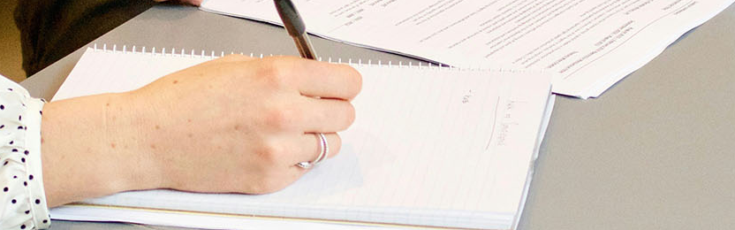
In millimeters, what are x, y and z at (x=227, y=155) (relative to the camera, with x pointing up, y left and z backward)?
(-24, 86, -695)

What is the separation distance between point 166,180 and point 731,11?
520 mm

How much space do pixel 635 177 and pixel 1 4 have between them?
91cm

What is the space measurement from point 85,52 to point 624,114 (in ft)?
1.37

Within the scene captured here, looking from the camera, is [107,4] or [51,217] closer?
[51,217]

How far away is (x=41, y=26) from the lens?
1.26m

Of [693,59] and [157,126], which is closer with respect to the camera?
[157,126]

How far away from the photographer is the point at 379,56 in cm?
91

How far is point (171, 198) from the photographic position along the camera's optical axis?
70cm

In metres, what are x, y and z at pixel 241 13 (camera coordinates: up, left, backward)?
(0.09, 0.11, -0.98)

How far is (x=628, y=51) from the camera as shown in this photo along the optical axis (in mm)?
894

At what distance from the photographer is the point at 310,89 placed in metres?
0.72

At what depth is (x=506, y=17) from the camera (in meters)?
0.95

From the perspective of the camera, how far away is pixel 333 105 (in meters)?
0.72

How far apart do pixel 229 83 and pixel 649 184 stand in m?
0.27

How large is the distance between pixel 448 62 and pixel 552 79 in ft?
0.27

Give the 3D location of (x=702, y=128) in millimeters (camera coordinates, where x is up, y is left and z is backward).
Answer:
(-9, -224, -784)

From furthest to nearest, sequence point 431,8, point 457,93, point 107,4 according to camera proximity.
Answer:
point 107,4 → point 431,8 → point 457,93

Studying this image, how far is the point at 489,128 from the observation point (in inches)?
30.2

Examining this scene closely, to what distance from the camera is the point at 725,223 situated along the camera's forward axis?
676mm

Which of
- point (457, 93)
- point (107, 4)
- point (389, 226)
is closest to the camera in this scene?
point (389, 226)

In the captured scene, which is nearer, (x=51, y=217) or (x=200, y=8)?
(x=51, y=217)

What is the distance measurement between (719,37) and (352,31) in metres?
0.29
